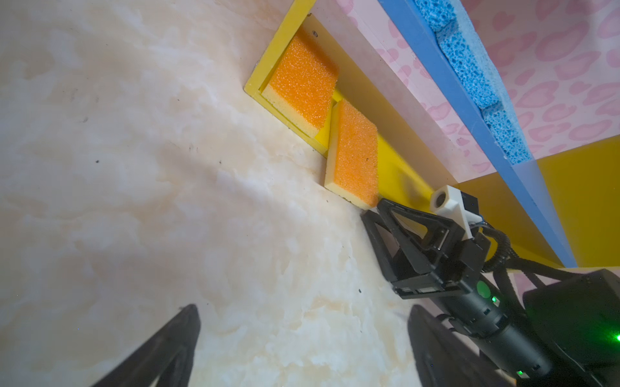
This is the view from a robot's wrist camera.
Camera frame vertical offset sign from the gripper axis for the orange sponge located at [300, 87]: up
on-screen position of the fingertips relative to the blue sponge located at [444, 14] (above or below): below
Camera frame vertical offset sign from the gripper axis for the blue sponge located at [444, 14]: up
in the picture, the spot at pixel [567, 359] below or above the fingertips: below
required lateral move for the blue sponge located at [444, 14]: right
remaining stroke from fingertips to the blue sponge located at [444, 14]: 12.7 cm
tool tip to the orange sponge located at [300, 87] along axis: 18.8 cm
